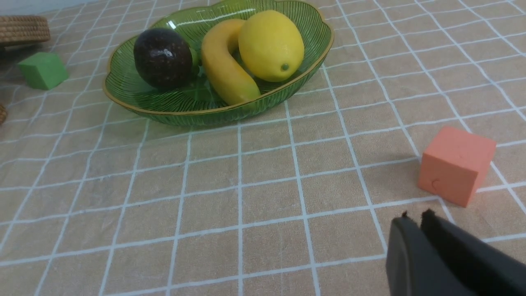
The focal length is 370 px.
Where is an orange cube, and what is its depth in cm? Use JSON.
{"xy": [455, 164], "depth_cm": 23.9}
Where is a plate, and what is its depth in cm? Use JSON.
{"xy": [123, 99], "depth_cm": 38.6}
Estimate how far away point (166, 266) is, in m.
0.262
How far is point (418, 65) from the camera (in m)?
0.387
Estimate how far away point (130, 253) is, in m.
0.275
